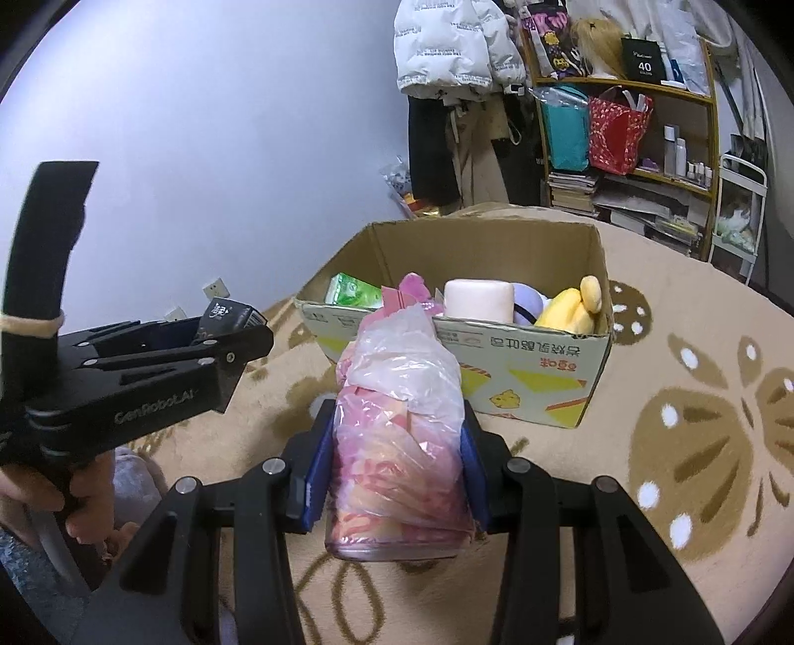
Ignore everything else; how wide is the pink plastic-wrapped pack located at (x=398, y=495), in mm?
Roughly 46 mm.

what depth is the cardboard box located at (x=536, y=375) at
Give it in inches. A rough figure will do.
Roughly 7 in.

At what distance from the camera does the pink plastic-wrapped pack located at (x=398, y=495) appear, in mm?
About 79 mm from the camera.

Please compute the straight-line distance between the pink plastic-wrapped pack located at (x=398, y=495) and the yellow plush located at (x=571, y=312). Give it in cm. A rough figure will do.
Somewhere around 17 cm.

